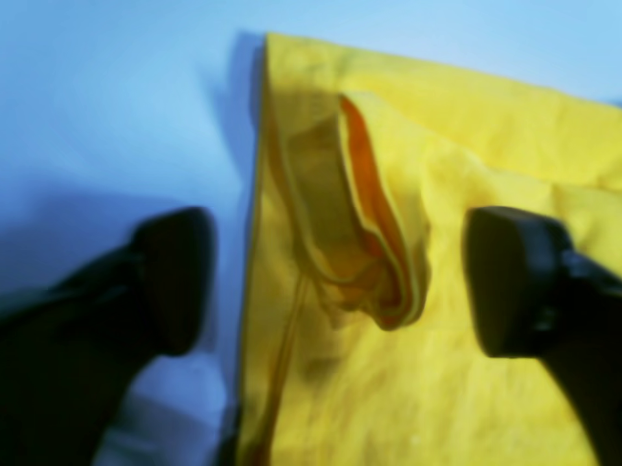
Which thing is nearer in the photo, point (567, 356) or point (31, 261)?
point (567, 356)

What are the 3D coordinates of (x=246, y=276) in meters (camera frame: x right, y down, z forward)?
(-0.021, 0.015, 0.122)

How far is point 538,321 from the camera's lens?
2.62 inches

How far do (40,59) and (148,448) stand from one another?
128 millimetres

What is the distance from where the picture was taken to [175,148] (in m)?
0.121

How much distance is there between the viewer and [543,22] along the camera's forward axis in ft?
0.468

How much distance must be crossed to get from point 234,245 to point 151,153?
4.0cm

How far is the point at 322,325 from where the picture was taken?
0.119 meters

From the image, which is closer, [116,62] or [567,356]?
[567,356]

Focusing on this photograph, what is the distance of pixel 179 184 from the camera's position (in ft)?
0.396

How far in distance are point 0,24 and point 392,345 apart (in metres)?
0.162

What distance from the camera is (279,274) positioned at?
4.76 inches

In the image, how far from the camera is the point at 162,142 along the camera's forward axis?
120mm

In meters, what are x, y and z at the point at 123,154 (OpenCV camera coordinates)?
(-0.059, -0.025, 0.119)

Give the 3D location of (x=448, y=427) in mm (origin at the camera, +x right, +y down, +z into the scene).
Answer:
(52, 74, 127)

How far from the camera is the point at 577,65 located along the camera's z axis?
0.144 metres

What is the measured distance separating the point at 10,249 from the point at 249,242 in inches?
2.77

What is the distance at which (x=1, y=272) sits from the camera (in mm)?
114

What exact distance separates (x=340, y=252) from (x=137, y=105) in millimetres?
81

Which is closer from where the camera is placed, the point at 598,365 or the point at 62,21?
the point at 598,365

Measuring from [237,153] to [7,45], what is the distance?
0.241 ft
